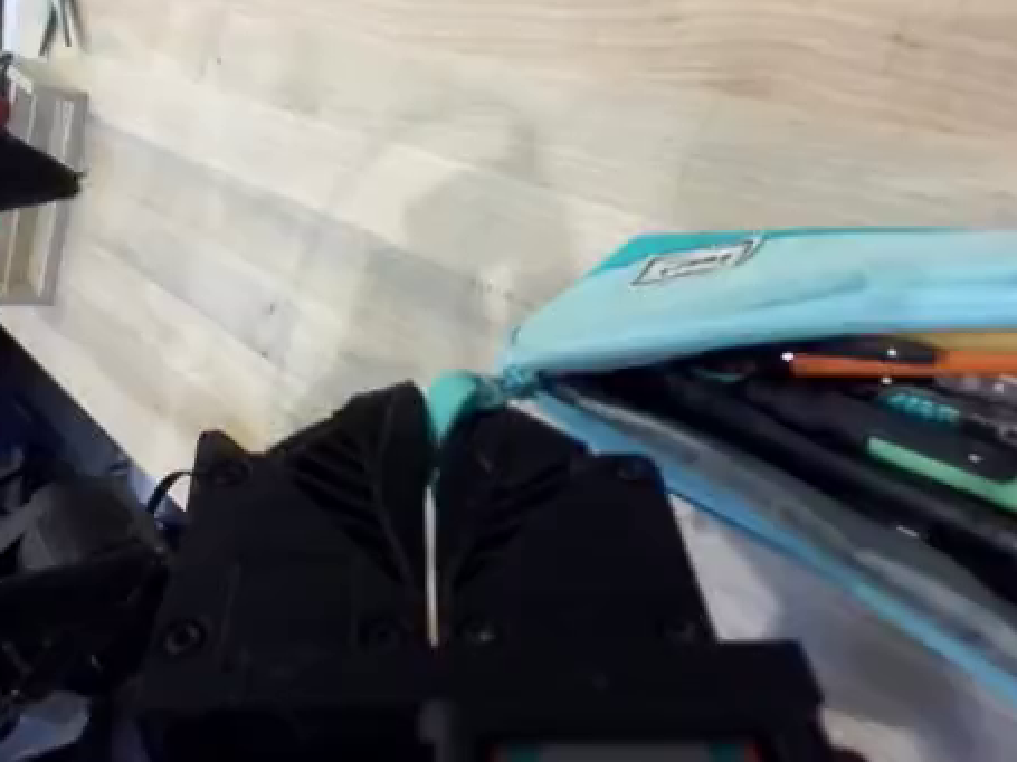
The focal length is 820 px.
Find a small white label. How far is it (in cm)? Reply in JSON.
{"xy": [714, 258], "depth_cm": 21.9}
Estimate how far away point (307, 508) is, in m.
0.15
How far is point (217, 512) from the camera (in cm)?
15.2
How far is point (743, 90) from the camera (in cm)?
27.0
